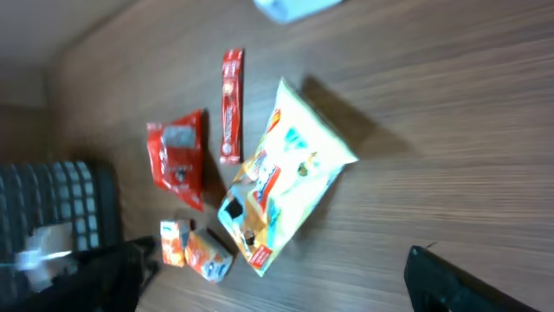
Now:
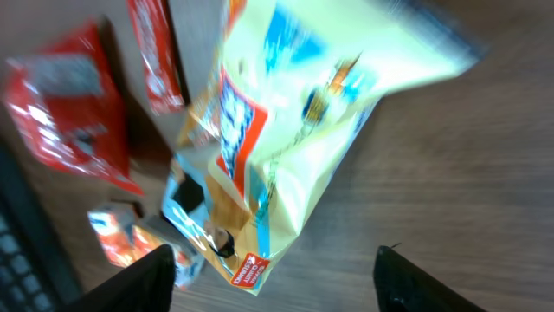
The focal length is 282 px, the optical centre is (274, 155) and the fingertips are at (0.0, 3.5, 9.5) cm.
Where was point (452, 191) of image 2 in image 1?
[376, 225]
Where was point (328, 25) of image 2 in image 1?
[309, 137]
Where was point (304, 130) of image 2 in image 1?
[298, 180]
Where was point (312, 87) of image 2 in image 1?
[302, 160]
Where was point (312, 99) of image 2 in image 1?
[302, 165]
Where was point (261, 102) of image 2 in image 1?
[279, 164]
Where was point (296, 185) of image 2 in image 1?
[292, 209]
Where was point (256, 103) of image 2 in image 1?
[277, 164]
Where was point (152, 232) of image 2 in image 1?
[200, 239]
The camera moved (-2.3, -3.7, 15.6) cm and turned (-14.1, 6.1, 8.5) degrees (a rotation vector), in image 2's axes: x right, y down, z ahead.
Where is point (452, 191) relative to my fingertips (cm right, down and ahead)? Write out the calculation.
Same point in image 1: (376, 225)
Lens distortion: small
Without the rotation = (376, 225) rotated by (14.1, -6.1, -8.5) degrees = (345, 141)
Shift in x = 345 - 452 = -107 px
Pixels from centre = 345 - 274 = 71 px
Depth = (focal length * move right - pixels from centre * move ahead) / shift = (282 * (-2.3) - 71 * 15.6) / (-107) = (-648.6 - 1107.6) / (-107) = -1756.2 / (-107) = 16.4 cm
Right of the camera = (x - centre x) * depth / focal length = (452 - 274) * 16.4 / 282 = 10.4 cm
Down from the camera = (y - centre y) * depth / focal length = (191 - 155) * 16.4 / 282 = 2.1 cm
Offset = (right, down, depth) - fingertips = (10.4, 2.1, 16.4) - (0.0, 3.5, 9.5) = (10.4, -1.4, 6.9) cm
Between the fingers? no
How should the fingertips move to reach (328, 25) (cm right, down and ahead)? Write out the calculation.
Same point in image 1: (309, 137)
Lens distortion: small
Without the rotation = (309, 137) rotated by (14.1, -6.1, -8.5) degrees = (271, 62)
Shift in x = 271 - 328 = -57 px
Pixels from centre = 271 - 274 = -3 px
Depth = (focal length * move right - pixels from centre * move ahead) / shift = (282 * (-2.3) - (-3) * 15.6) / (-57) = (-648.6 - (-46.8)) / (-57) = -601.8 / (-57) = 10.6 cm
Right of the camera = (x - centre x) * depth / focal length = (328 - 274) * 10.6 / 282 = 2.0 cm
Down from the camera = (y - centre y) * depth / focal length = (25 - 155) * 10.6 / 282 = -4.9 cm
Offset = (right, down, depth) - fingertips = (2.0, -4.9, 10.6) - (0.0, 3.5, 9.5) = (2.0, -8.4, 1.1) cm
Between the fingers? no
